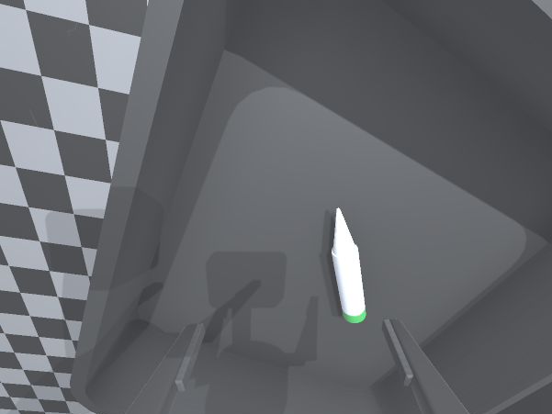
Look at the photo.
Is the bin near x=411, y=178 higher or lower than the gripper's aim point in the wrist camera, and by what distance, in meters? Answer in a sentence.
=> You need 0.025 m up.
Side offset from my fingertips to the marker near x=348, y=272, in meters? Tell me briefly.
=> 0.037 m to the right, roughly.
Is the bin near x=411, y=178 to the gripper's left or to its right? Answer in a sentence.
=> For the bin near x=411, y=178, it's right.
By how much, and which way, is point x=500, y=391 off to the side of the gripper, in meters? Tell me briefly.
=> 0.140 m to the right or so.
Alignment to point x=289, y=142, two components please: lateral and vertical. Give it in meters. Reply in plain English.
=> 0.001 m to the left and 0.047 m up in the gripper's frame.
